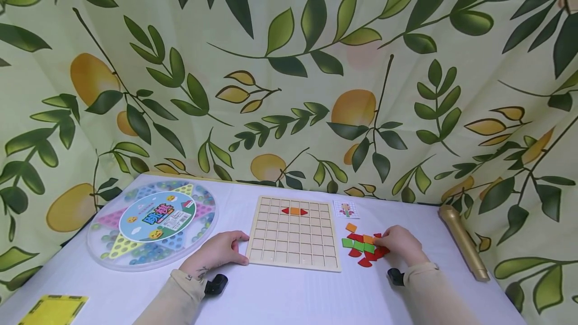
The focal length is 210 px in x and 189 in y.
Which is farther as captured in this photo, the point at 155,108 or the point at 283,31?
the point at 155,108

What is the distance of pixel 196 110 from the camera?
526 mm

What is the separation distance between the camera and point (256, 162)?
64.1cm

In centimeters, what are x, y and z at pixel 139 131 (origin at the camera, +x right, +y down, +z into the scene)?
(-41.7, -9.8, 58.8)

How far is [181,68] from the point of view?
0.462 m

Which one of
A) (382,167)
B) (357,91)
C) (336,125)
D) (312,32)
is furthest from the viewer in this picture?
(382,167)

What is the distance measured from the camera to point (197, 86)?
48.2 cm

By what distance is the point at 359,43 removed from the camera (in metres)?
0.402

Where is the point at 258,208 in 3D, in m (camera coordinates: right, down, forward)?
(-0.084, 0.146, 0.606)

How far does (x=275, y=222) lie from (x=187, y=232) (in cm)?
21.9

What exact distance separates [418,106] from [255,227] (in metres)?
0.518

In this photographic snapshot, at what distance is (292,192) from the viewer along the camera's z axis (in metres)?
0.679

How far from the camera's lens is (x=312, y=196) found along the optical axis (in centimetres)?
67.4

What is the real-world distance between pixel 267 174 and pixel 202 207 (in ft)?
0.705

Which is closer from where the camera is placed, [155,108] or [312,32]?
[312,32]

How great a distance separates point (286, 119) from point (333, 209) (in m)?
0.328

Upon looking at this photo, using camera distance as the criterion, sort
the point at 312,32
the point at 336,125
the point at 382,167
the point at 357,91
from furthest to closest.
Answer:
1. the point at 382,167
2. the point at 336,125
3. the point at 357,91
4. the point at 312,32

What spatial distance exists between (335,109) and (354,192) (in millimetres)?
331

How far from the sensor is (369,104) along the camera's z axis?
1.552ft

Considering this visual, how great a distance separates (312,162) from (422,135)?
292mm

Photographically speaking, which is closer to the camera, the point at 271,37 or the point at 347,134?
the point at 271,37

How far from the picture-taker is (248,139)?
0.587 metres

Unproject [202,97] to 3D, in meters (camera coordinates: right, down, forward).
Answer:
(-0.203, -0.175, 0.500)
